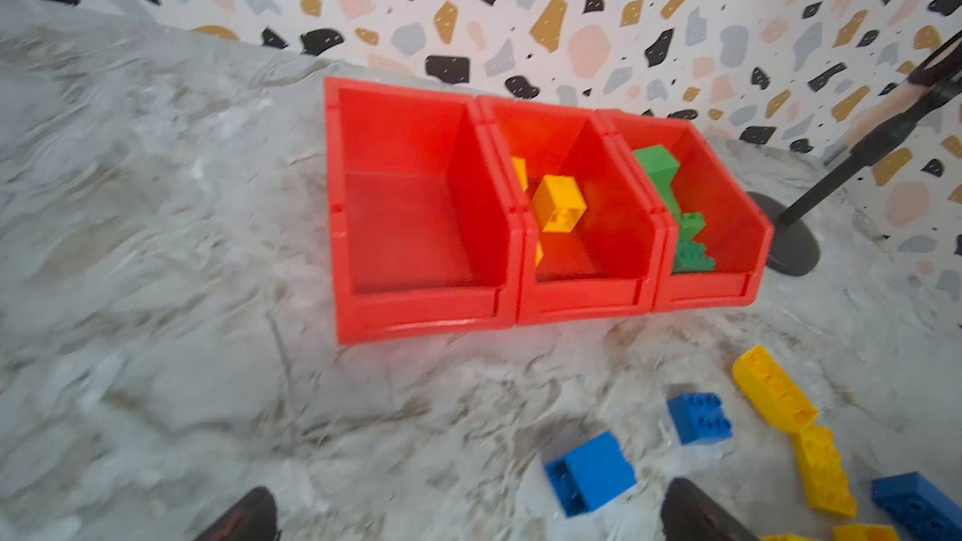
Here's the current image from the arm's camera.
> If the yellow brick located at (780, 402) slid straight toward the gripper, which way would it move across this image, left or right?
left
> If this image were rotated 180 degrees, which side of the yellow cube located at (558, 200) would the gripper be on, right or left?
right
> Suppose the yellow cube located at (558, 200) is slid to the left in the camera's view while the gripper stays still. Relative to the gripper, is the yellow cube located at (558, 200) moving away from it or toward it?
toward it
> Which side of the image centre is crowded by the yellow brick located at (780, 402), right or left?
right
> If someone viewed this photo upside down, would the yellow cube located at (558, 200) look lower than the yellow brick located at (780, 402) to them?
yes
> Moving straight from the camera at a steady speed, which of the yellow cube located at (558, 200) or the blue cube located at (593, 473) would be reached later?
the yellow cube
